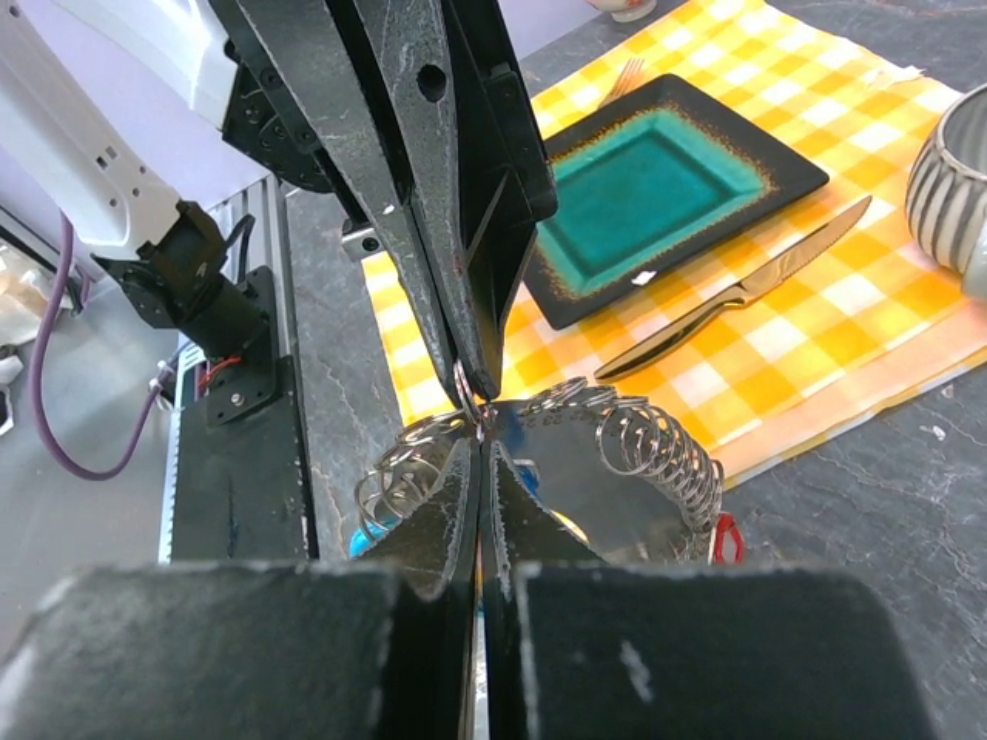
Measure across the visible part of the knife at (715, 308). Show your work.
True size ≈ 19.8 cm
Edge pixels: (605, 380), (865, 213)
Size in pixels = √((865 − 605)² + (380 − 213)²) = 309 px
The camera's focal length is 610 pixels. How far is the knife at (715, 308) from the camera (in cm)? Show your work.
Distance = focal length × true size ÷ size in pixels = 610 × 19.8 ÷ 309 = 39.1 cm
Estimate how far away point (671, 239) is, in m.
0.421
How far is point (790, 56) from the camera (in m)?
0.505
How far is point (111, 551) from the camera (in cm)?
48.1
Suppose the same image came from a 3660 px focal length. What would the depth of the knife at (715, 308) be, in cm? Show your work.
Distance = focal length × true size ÷ size in pixels = 3660 × 19.8 ÷ 309 = 234.5 cm
